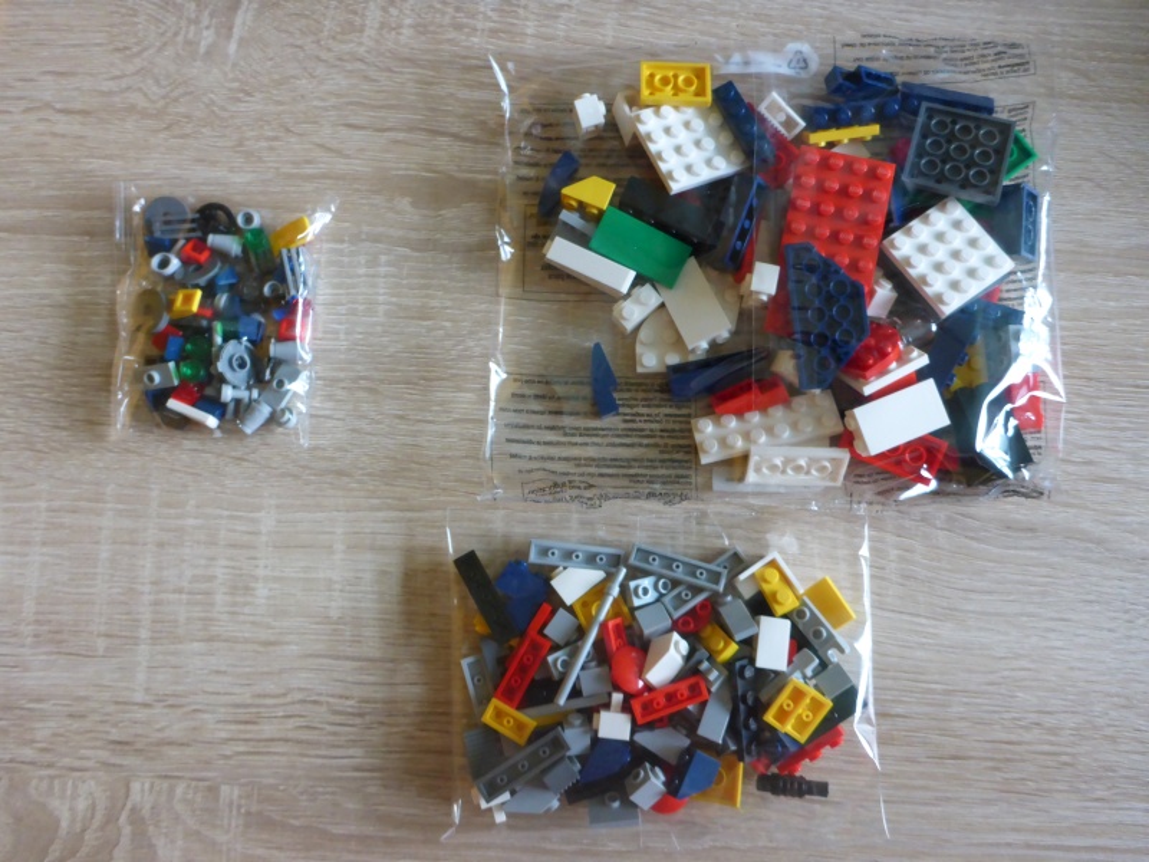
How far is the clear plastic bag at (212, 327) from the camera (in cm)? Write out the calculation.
Opposite edges: (218, 201), (218, 431)
Actual size ≈ 8.0 cm
Apparent size = 431 − 201 = 230 px
Focal length ≈ 930 px
Distance = focal length × actual size / apparent size = 930 × 8.0 / 230 = 32.3 cm
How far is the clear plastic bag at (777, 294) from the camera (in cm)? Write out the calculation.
Opposite edges: (497, 257), (1053, 257)
Actual size ≈ 19.0 cm
Apparent size = 1053 − 497 = 556 px
Distance = focal length × actual size / apparent size = 930 × 19.0 / 556 = 31.8 cm
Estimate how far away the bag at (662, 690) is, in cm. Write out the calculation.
Opposite edges: (450, 669), (872, 669)
Actual size ≈ 13.6 cm
Apparent size = 872 − 450 = 422 px
Distance = focal length × actual size / apparent size = 930 × 13.6 / 422 = 30.0 cm
